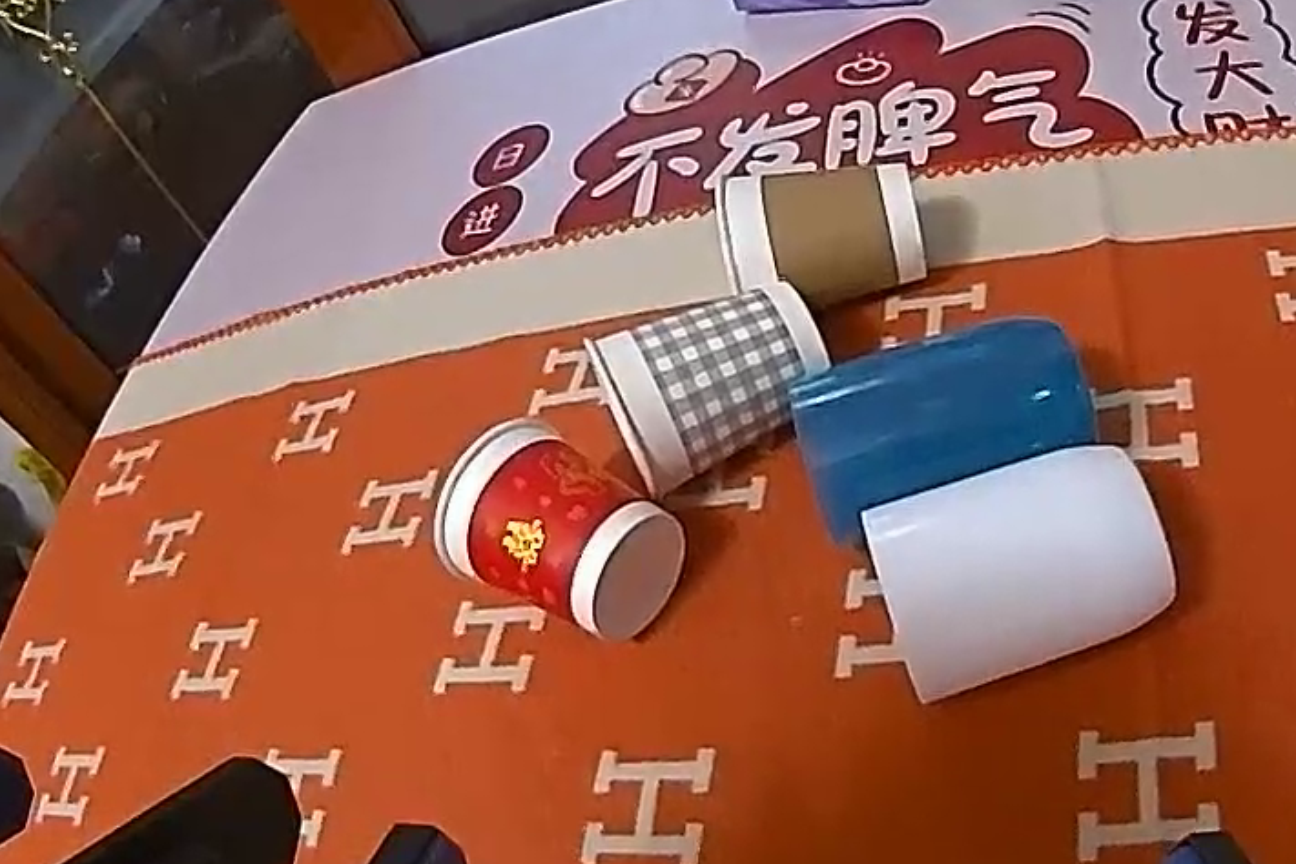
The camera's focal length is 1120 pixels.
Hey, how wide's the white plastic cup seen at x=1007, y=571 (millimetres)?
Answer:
65 mm
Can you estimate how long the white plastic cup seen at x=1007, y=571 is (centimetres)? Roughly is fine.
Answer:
9 cm
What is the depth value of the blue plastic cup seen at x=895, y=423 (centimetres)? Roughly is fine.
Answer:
38 cm
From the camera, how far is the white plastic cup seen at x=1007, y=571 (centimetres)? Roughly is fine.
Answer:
35 cm
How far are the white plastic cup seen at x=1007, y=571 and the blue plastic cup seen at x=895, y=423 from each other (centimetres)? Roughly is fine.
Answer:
7 cm
